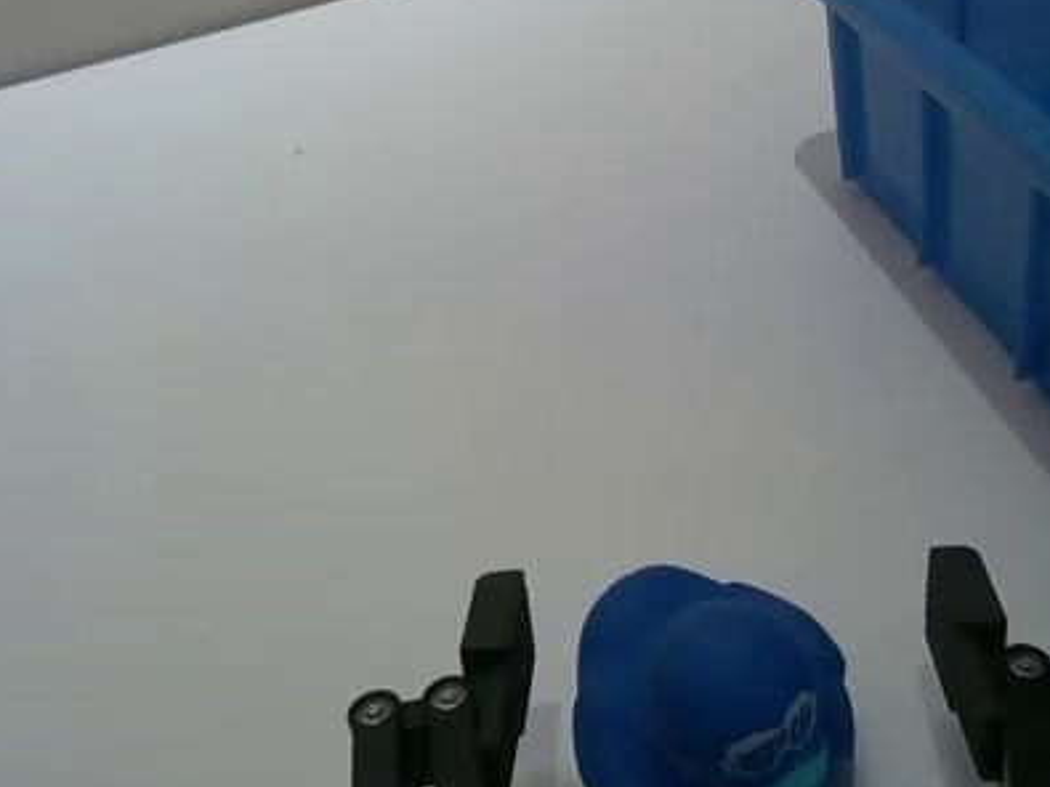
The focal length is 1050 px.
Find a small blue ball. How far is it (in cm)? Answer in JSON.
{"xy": [711, 692], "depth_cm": 13.8}
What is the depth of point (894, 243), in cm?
26.7
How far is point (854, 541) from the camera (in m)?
0.200
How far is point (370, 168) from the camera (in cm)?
32.1
